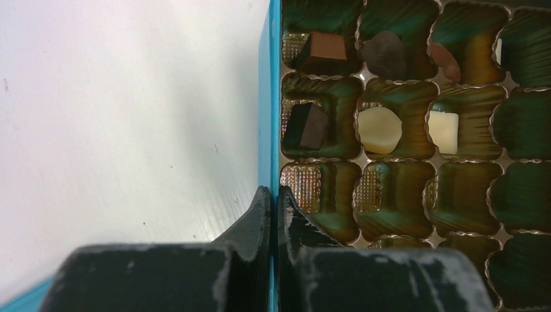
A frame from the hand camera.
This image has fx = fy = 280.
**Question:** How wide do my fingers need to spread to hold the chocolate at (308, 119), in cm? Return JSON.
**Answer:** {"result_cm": 2.6}

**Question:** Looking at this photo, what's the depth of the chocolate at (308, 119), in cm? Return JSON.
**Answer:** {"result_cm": 17.9}

